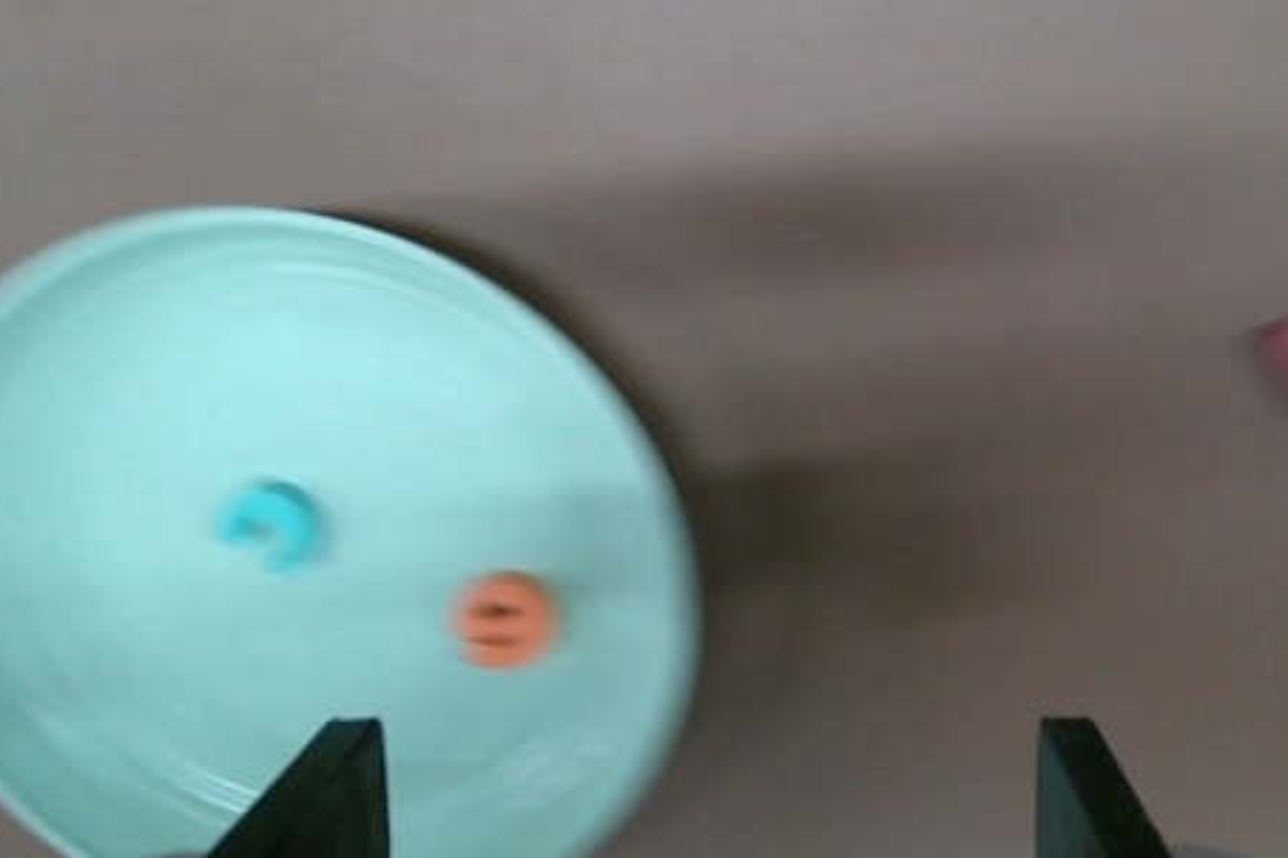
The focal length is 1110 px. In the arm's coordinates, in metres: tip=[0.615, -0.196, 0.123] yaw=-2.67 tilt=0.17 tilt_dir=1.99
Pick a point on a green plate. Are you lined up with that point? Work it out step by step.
Green plate: at (203, 470)
Going straight down, the gripper lands at: (749, 434)
Gap right in the image ≈ -0.142 m
Gap up in the image ≈ -0.004 m
Image right, in the arm's axes = (cos(yaw), sin(yaw)) = (cos(-2.67), sin(-2.67)) = (-0.891, -0.454)
Image up, in the arm's axes = (-sin(yaw), cos(yaw)) = (0.454, -0.891)
Move = gap right * image right + gap up * image up = -0.142 * (-0.891, -0.454) + (-0.004) * (0.454, -0.891) = (0.125, 0.068) m
Target = tip + move = (0.615, -0.196) + (0.125, 0.068) = (0.740, -0.128) m
Distance to move = sqrt(0.125^2 + 0.068^2) = 0.142 m
Lined up (within 0.02 m)? 0.142 >= 0.02, so no
